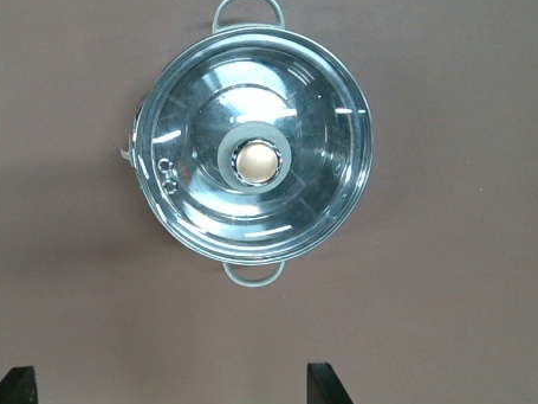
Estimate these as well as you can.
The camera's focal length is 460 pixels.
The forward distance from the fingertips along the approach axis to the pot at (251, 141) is 25.7 cm.
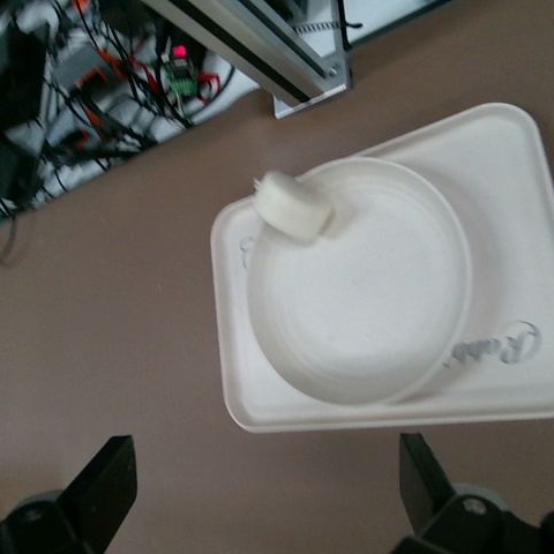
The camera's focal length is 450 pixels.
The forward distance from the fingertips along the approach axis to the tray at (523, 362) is 13.3 cm.
